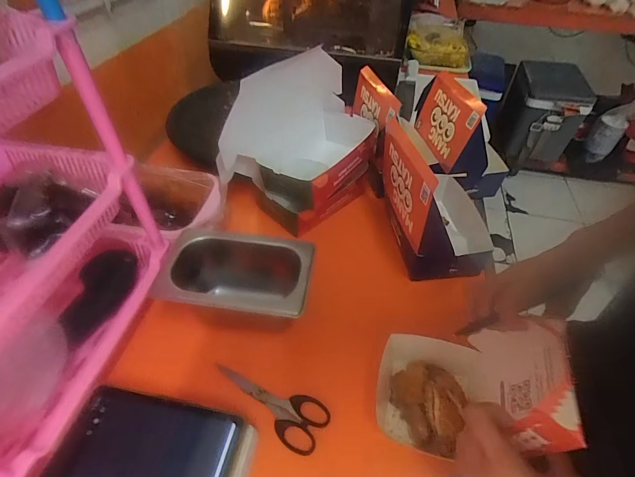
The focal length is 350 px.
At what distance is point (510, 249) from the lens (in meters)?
1.763

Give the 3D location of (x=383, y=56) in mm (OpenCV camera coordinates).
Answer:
(156, -426, 828)

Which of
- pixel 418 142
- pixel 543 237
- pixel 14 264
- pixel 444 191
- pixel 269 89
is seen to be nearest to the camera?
pixel 14 264

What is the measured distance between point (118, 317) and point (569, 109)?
7.330 ft

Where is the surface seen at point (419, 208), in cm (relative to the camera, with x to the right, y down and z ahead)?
(13.1, -3.9, 45.3)

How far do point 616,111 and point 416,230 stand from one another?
2.226 m

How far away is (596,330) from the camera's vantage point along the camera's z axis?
38.7cm

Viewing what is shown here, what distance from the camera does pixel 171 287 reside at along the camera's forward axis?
390 mm

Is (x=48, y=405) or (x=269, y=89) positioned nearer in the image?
(x=48, y=405)

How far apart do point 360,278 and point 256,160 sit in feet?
0.817

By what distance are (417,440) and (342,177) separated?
0.373 meters

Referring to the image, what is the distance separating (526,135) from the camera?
1924 mm

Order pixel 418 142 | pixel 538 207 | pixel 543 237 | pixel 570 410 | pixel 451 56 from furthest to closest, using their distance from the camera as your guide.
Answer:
pixel 538 207 → pixel 543 237 → pixel 451 56 → pixel 418 142 → pixel 570 410

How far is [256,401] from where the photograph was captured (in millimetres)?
415

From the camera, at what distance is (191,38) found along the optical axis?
1.045m

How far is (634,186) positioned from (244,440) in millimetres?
2475

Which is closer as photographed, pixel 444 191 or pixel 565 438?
pixel 565 438

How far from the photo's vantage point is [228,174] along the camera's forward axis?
551mm

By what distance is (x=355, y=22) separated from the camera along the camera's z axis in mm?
1011

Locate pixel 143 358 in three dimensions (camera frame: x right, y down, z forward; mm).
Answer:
(-217, 149, 443)

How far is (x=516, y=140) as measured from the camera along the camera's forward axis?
1.943 metres

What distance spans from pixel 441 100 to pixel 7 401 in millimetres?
740

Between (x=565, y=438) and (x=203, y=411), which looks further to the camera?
(x=203, y=411)
